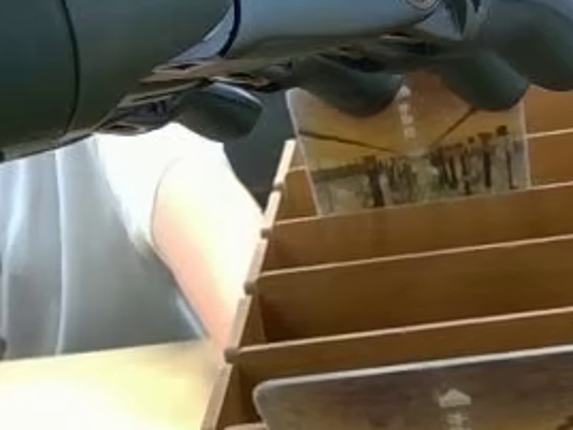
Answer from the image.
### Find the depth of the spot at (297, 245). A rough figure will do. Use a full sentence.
The spot at (297, 245) has a depth from the camera of 23 cm.

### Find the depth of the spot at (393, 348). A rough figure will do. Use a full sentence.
The spot at (393, 348) has a depth from the camera of 18 cm.

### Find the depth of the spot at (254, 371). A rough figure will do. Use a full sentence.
The spot at (254, 371) has a depth from the camera of 19 cm.

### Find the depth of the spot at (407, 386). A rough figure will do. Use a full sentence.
The spot at (407, 386) has a depth from the camera of 12 cm.

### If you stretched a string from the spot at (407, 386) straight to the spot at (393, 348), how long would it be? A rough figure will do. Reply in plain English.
Straight-line distance, the spot at (407, 386) to the spot at (393, 348): 6 cm.

